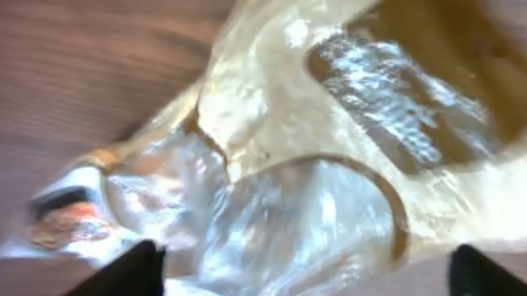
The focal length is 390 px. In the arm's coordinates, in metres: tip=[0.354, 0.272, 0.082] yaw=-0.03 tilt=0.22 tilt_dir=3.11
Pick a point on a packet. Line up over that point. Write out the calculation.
Packet: at (372, 140)
Spot straight below the gripper: (360, 123)
Error right in the picture: about 0.006 m
Error up in the picture: about -0.008 m
Picture right, in the arm's axes = (cos(yaw), sin(yaw)) = (cos(-0.03), sin(-0.03)) = (1.000, -0.030)
Picture up, in the arm's axes = (-sin(yaw), cos(yaw)) = (0.030, 1.000)
Move = error right * picture right + error up * picture up = 0.006 * (1.000, -0.030) + (-0.008) * (0.030, 1.000) = (0.006, -0.008) m
Target = tip + move = (0.354, 0.272) + (0.006, -0.008) = (0.360, 0.264) m
Distance to move = sqrt(0.006^2 + (-0.008)^2) = 0.010 m
Already lined up (within 0.02 m)? 0.010 < 0.02, so yes
